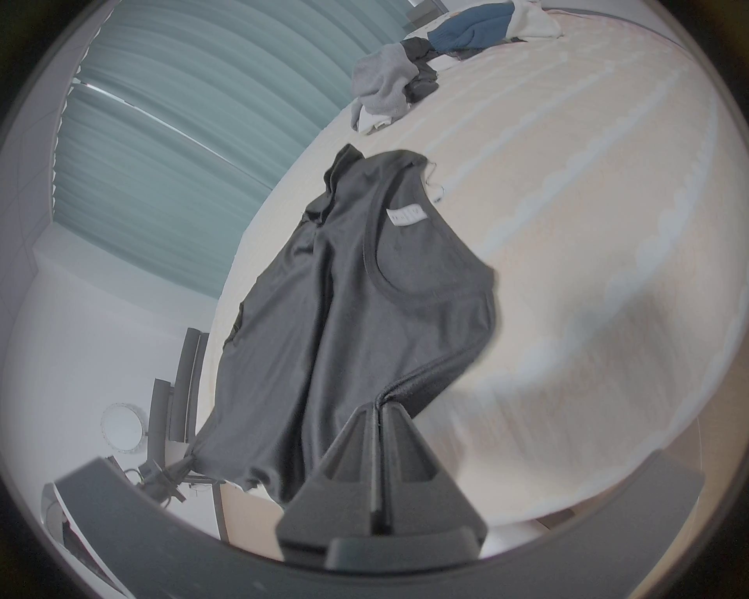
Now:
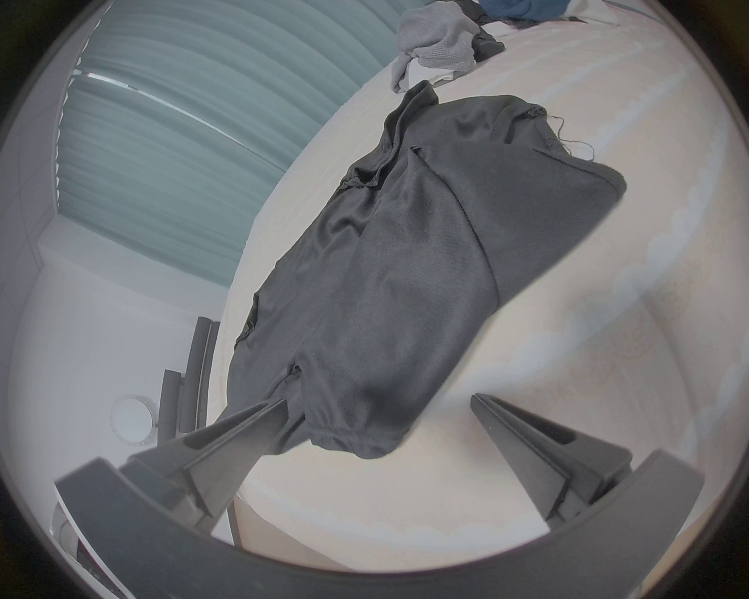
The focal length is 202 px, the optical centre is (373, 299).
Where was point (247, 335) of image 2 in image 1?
[233, 336]
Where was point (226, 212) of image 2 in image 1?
[216, 227]
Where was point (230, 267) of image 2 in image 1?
[219, 279]
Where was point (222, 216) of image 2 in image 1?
[212, 231]
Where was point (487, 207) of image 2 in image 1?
[364, 243]
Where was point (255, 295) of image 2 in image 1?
[241, 304]
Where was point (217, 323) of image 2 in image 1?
[206, 334]
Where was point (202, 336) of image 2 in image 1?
[191, 347]
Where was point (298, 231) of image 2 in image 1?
[274, 252]
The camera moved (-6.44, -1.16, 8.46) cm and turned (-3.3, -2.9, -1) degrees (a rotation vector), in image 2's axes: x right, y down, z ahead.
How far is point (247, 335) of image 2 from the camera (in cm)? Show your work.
In image 1: (233, 336)
Lens distortion: too large to triangulate
Depth by eye: about 36.3 cm
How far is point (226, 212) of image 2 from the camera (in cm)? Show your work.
In image 1: (216, 227)
Lens distortion: too large to triangulate
Depth by eye: about 141.5 cm
